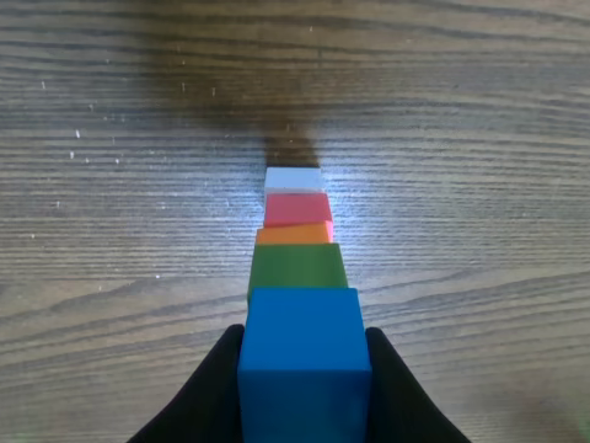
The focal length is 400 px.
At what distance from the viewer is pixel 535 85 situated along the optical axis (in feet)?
0.589

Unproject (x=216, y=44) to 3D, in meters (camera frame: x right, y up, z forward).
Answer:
(-0.033, 0.074, 0.169)

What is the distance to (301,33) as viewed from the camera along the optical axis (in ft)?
0.553

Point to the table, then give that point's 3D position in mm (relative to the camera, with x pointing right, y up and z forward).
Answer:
(525, 147), at (111, 36, 192)

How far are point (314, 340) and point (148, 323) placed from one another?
17.6cm

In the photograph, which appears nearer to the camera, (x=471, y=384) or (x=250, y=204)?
(x=250, y=204)

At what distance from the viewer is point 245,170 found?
0.193 metres

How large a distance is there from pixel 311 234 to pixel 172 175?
0.088m

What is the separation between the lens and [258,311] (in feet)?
0.292

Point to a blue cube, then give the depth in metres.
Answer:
[304, 339], 0.083 metres

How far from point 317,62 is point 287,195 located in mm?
59

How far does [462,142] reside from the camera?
19.0 cm

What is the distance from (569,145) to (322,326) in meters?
0.176

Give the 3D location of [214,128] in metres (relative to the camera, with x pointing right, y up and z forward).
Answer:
(-0.037, 0.042, 0.184)

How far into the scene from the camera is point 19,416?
262 mm

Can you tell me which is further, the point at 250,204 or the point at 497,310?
the point at 497,310

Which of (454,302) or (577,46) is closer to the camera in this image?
(577,46)

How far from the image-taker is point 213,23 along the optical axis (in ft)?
0.545

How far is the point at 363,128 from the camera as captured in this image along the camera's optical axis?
0.186m
